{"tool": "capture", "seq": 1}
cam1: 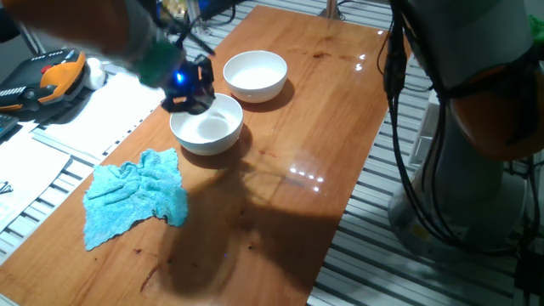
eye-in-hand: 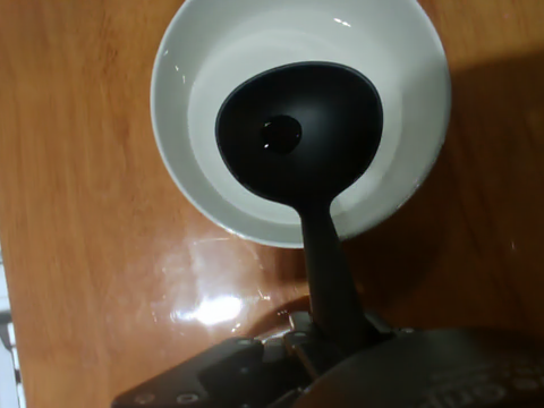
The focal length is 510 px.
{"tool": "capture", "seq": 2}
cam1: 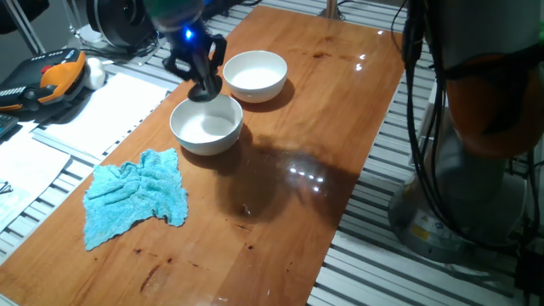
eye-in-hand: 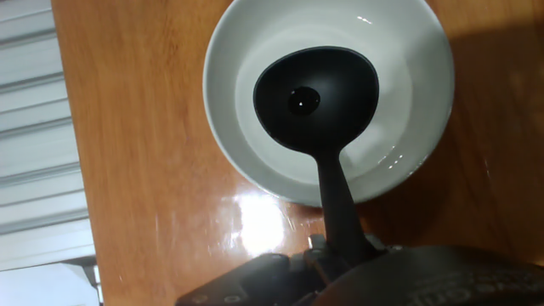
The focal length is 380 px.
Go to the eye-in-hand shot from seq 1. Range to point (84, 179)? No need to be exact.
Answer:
That's 0.39 meters.
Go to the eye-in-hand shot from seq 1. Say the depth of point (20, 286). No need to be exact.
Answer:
Its depth is about 0.38 meters.
